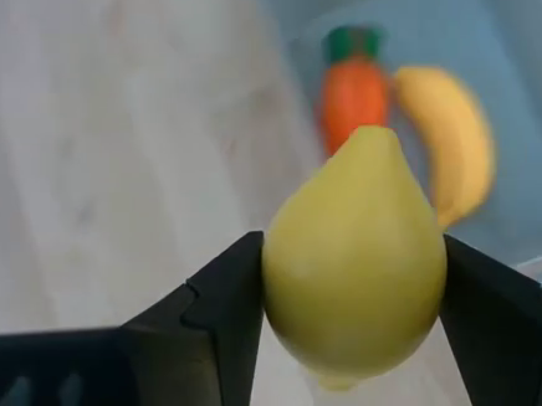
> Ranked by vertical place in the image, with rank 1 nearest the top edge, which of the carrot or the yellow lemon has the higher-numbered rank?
the yellow lemon
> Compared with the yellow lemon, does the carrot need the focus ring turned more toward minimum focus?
no
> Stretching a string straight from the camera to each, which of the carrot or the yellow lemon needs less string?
the yellow lemon
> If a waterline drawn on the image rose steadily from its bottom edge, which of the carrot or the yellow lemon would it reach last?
the carrot
